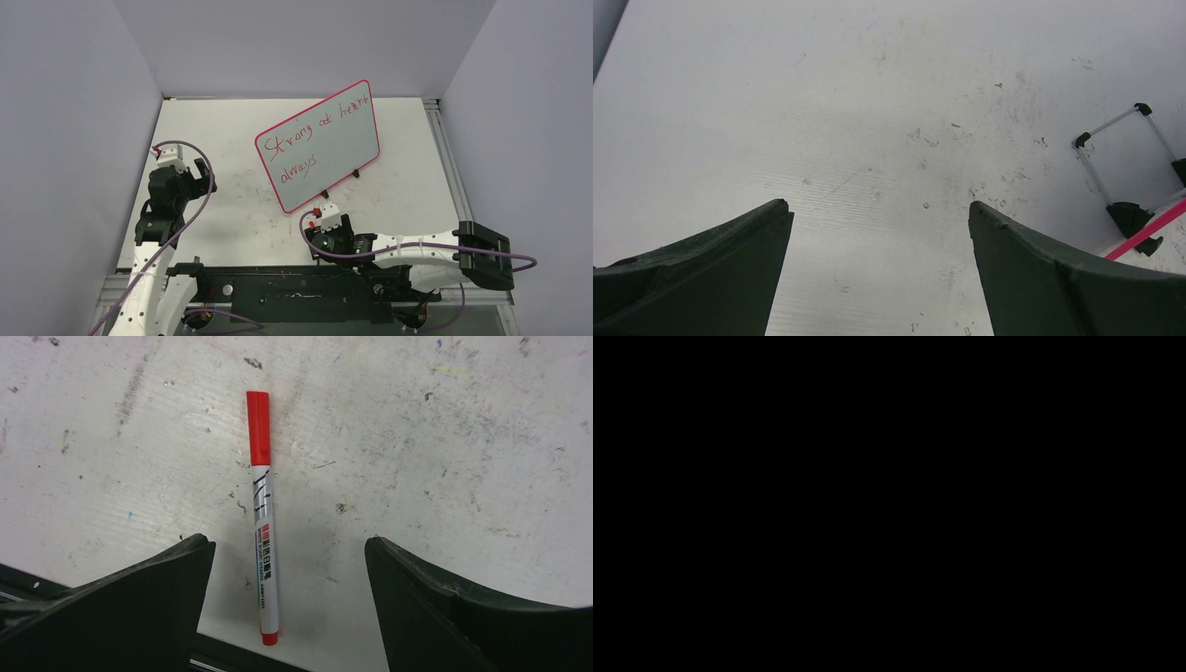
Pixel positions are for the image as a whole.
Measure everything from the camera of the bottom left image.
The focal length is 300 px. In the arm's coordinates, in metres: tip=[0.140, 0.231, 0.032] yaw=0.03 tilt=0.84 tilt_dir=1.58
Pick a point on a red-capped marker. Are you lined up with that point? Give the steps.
Red-capped marker: pixel (264, 524)
Spot straight below the gripper: (287, 533)
Offset right in the picture: about -0.013 m
Offset up in the picture: about 0.005 m
Picture right, in the arm's axes = (cos(yaw), sin(yaw)) = (cos(0.03), sin(0.03)) = (1.000, 0.030)
Picture up, in the arm's axes = (-sin(yaw), cos(yaw)) = (-0.030, 1.000)
Move = offset right * picture right + offset up * picture up = -0.013 * (1.000, 0.030) + 0.005 * (-0.030, 1.000) = (-0.013, 0.005) m
Target = tip + move = (0.140, 0.231) + (-0.013, 0.005) = (0.127, 0.236) m
Length of the move = sqrt((-0.013)^2 + 0.005^2) = 0.014 m
Lined up (within 0.02 m)? 0.014 < 0.02, so yes
